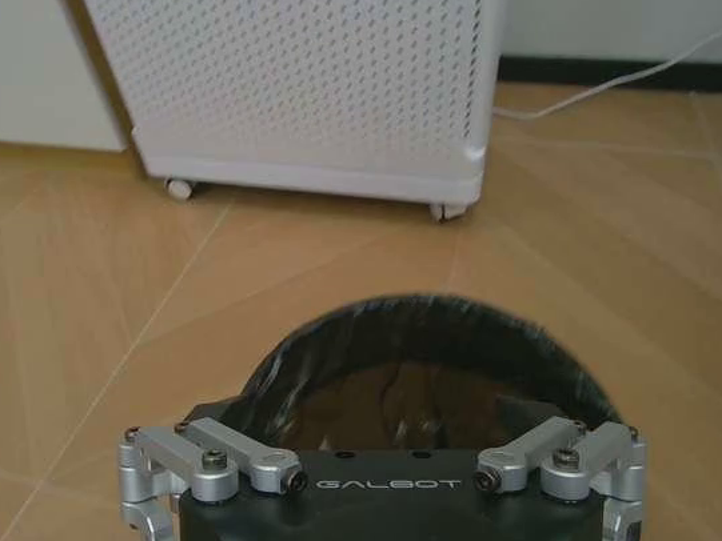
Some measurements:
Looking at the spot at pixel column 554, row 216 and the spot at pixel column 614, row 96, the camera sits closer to the spot at pixel column 554, row 216.
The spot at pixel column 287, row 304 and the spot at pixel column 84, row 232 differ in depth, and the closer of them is the spot at pixel column 287, row 304.
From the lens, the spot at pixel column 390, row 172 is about 762 millimetres away.
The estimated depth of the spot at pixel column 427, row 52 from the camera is 631 millimetres.
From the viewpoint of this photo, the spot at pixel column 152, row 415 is 624 millimetres away.
